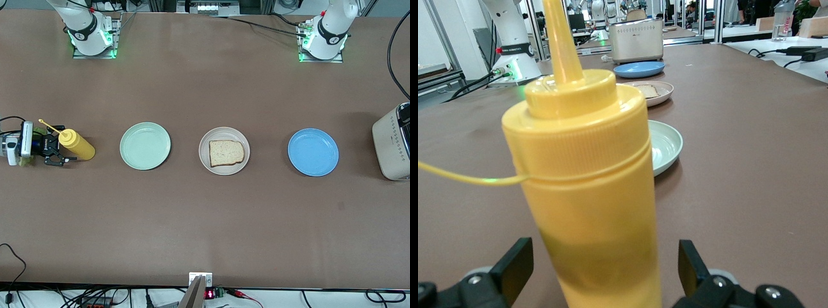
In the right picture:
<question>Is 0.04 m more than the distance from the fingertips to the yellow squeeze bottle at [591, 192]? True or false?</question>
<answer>false</answer>
